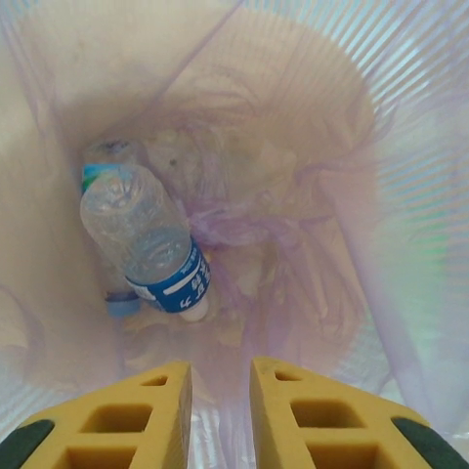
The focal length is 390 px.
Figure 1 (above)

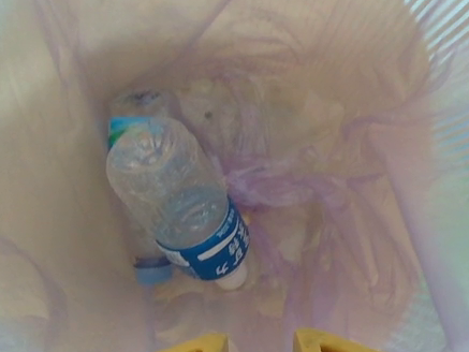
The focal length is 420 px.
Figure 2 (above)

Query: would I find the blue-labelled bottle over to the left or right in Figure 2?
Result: left
